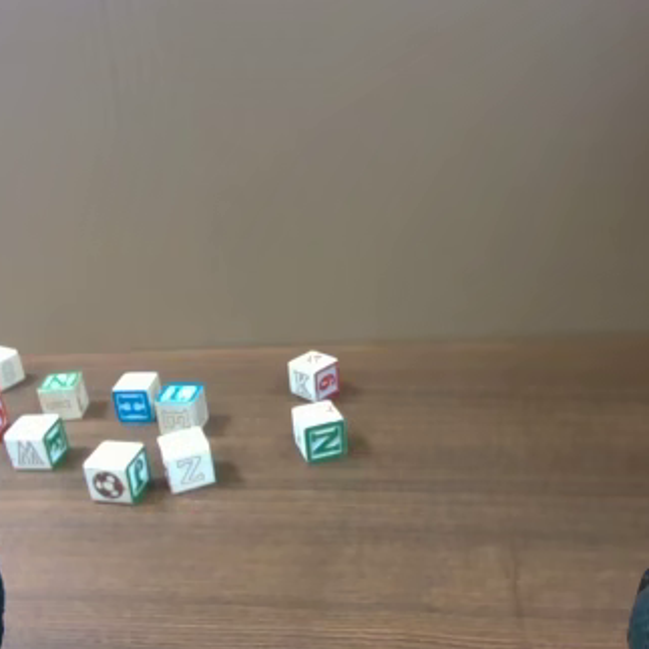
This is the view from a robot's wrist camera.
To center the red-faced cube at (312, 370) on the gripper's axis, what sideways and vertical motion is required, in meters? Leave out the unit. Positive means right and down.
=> -0.007, 0.154
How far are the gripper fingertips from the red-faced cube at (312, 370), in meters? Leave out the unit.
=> 0.428
